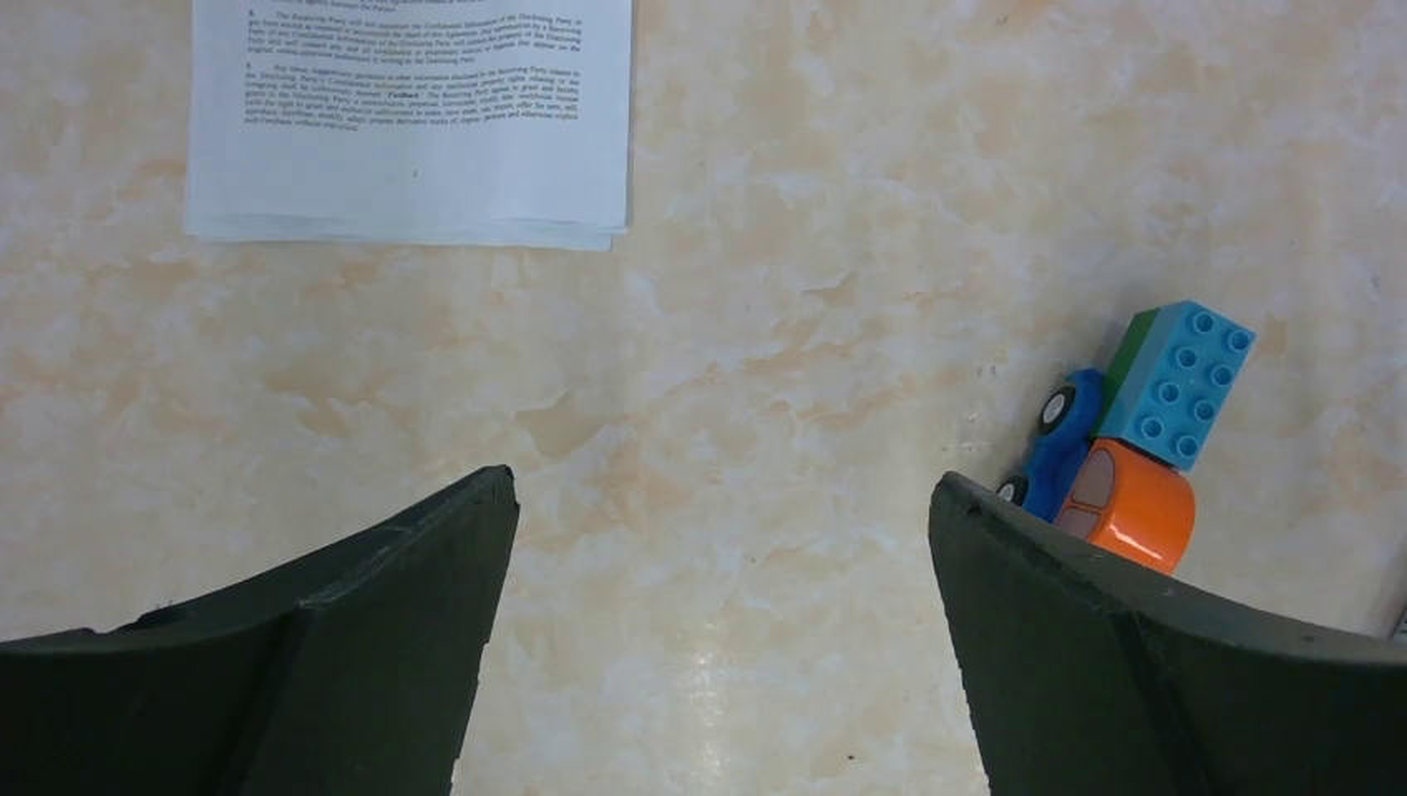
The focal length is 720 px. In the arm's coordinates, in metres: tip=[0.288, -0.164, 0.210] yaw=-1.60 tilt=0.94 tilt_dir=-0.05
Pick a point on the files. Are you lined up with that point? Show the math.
Files: pixel (410, 141)
Where the gripper would land if it went straight down: (708, 468)
Error right in the picture ≈ -0.145 m
Error up in the picture ≈ 0.158 m
Picture right, in the arm's axes = (cos(yaw), sin(yaw)) = (cos(-1.60), sin(-1.60)) = (-0.029, -1.000)
Picture up, in the arm's axes = (-sin(yaw), cos(yaw)) = (1.000, -0.029)
Move = error right · picture right + error up · picture up = -0.145 · (-0.029, -1.000) + 0.158 · (1.000, -0.029) = (0.162, 0.140) m
Target = tip + move = (0.288, -0.164) + (0.162, 0.140) = (0.450, -0.024) m
Length of the move = √(0.162² + 0.140²) = 0.214 m
Lined up (within 0.02 m)? 0.214 ≥ 0.02, so no
